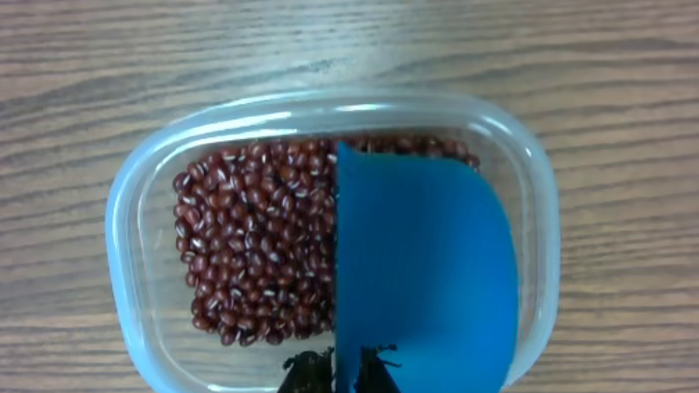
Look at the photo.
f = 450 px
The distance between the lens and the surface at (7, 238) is nine inches.
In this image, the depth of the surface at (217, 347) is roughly nine inches.
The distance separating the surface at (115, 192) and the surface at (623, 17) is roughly nine inches.
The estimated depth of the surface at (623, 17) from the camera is nine inches.
